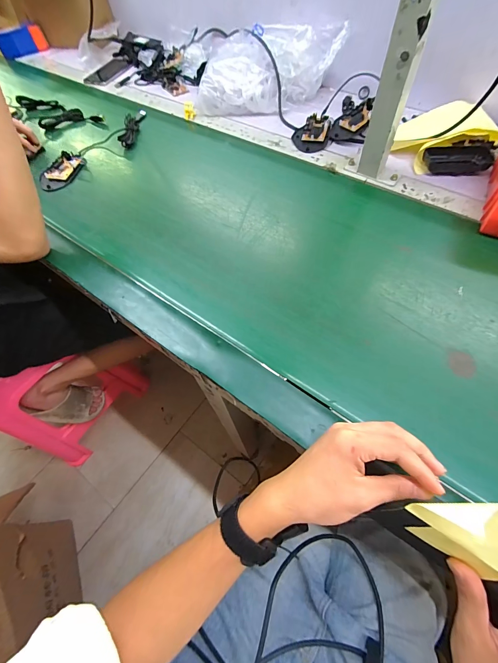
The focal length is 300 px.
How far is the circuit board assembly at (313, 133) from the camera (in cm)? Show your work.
Opposite edges: (292, 135), (329, 135)
Real size ≈ 7.5 cm
Size in pixels = 329 - 292 = 37 px
Distance = focal length × real size / size in pixels = 300 × 7.5 / 37 = 60.8 cm
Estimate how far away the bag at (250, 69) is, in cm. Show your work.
Opposite edges: (198, 112), (347, 22)
Real size ≈ 38.3 cm
Size in pixels = √((347 - 198)² + (112 - 22)²) = 174 px
Distance = focal length × real size / size in pixels = 300 × 38.3 / 174 = 66.0 cm
